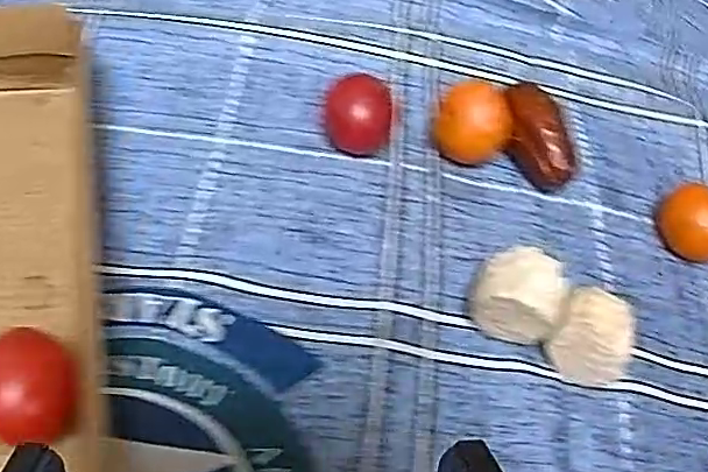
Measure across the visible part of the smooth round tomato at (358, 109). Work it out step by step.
True span ~ 3.2 cm
Edges: (358, 74), (358, 155)
Apparent span = 155 - 74 = 81 px
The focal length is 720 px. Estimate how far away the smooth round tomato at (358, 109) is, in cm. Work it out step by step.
Distance = focal length * true span / apparent span = 720 * 3.2 / 81 = 28.4 cm
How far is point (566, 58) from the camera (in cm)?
32.4
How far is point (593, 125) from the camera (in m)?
0.30
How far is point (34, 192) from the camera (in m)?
0.25
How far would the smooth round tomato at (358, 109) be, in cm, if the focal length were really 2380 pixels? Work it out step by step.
Distance = focal length * true span / apparent span = 2380 * 3.2 / 81 = 94.0 cm
